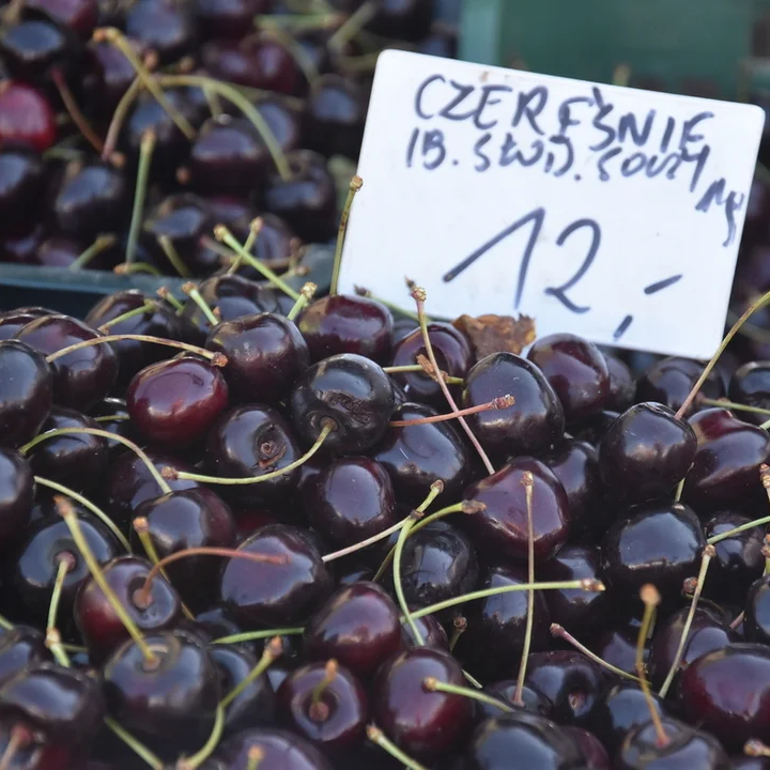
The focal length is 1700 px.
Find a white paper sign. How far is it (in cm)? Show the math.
Location: (552, 202)
Endpoints: (359, 168), (739, 234)
Span in the image = sqrt((739 - 359)**2 + (234 - 168)**2) = 386 px
Physical span ~ 10.7 cm
Depth = focal length * physical span / span in the image = 1700 * 10.7 / 386 = 47.1 cm
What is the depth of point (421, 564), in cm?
37.1
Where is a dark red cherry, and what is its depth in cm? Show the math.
Location: (189, 532)
Endpoints: (181, 491), (204, 605)
Span in the image = sqrt((204 - 181)**2 + (605 - 491)**2) = 116 px
Physical span ~ 2.5 cm
Depth = focal length * physical span / span in the image = 1700 * 2.5 / 116 = 36.6 cm
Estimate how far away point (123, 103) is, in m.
0.539
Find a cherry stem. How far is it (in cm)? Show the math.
Location: (529, 593)
Endpoints: (522, 704), (532, 473)
Span in the image = sqrt((532 - 522)**2 + (704 - 473)**2) = 231 px
Physical span ~ 5.0 cm
Depth = focal length * physical span / span in the image = 1700 * 5.0 / 231 = 36.8 cm
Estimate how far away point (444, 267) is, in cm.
47.4
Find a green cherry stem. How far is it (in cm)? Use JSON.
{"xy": [729, 336], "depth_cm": 40.1}
